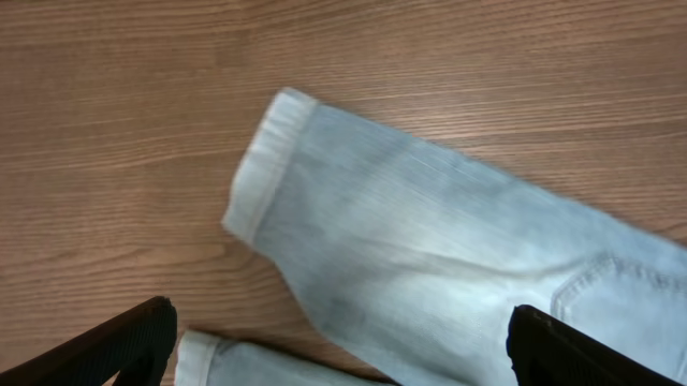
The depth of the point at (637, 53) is 333 mm.
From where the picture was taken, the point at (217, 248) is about 337 mm away.
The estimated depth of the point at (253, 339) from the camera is 334 mm.
